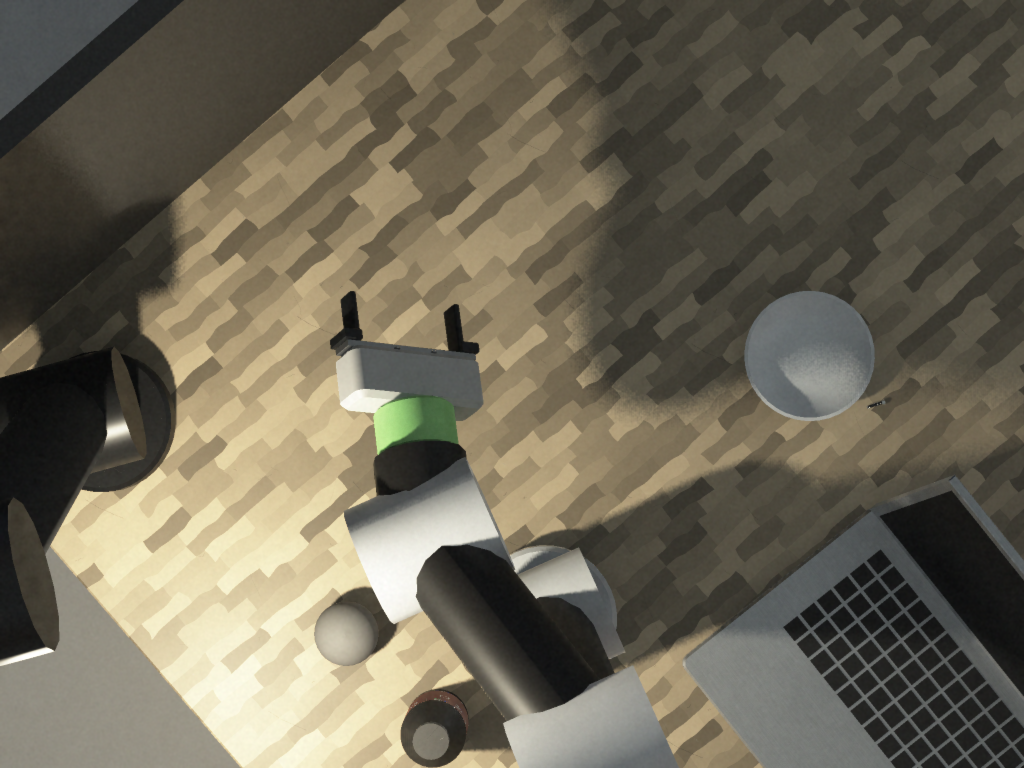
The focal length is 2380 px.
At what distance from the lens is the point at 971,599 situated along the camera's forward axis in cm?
205.4

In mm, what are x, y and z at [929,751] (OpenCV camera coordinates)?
(370, 326, 2111)

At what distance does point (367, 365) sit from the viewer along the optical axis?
1.88 metres

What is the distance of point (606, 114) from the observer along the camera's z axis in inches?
84.32

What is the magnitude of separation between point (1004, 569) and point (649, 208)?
0.46 m

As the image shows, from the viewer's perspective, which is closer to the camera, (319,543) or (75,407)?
(75,407)

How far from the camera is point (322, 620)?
208.6cm

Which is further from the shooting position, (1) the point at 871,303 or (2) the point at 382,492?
(1) the point at 871,303

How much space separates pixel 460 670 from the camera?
2.13 meters

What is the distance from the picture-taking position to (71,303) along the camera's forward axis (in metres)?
2.14

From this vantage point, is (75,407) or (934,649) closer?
(75,407)

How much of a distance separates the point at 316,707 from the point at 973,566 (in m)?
0.59

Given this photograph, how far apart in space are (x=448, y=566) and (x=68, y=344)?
0.51 meters

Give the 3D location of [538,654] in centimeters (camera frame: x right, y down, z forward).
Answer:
(2.0, 20.1, 176.5)

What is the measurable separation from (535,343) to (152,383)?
34.2cm

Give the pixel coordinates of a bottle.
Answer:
(434, 728)

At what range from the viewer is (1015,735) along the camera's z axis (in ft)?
6.92

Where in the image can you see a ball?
[346,633]

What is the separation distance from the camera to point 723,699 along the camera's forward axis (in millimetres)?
2114
